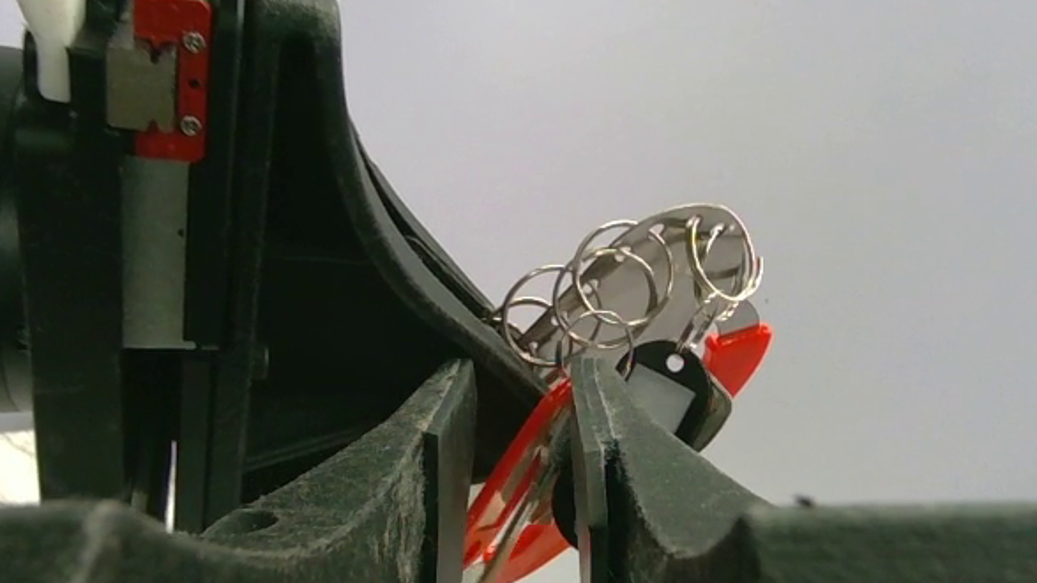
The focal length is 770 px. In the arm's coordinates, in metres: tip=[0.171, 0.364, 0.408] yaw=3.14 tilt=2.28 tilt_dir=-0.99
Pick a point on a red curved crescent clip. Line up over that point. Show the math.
Red curved crescent clip: pixel (737, 348)
Spot straight below the gripper: (519, 376)
Offset right in the image ≈ 0.047 m
Offset up in the image ≈ 0.053 m
Image right, in the arm's axes = (cos(yaw), sin(yaw)) = (cos(3.14), sin(3.14)) = (-1.000, 0.002)
Image up, in the arm's axes = (-sin(yaw), cos(yaw)) = (-0.002, -1.000)
Move = offset right · image right + offset up · image up = 0.047 · (-1.000, 0.002) + 0.053 · (-0.002, -1.000) = (-0.047, -0.053) m
Target = tip + move = (0.171, 0.364) + (-0.047, -0.053) = (0.124, 0.311) m
Length of the move = √((-0.047)² + (-0.053)²) = 0.071 m
Lined up already (within 0.02 m)? 0.071 ≥ 0.02, so no
